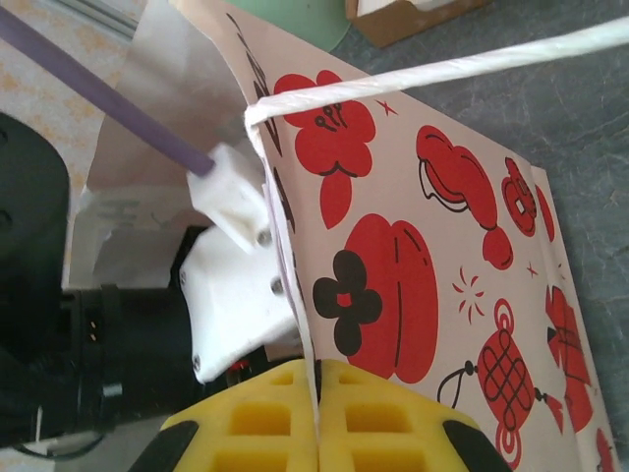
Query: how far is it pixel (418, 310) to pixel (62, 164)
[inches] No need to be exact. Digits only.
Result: 5
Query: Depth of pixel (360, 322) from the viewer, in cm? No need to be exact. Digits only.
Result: 12
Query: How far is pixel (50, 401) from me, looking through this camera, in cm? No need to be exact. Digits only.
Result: 13
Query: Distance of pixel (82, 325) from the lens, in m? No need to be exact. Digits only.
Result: 0.14
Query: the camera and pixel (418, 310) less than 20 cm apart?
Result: yes
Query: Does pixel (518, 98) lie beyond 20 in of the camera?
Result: no
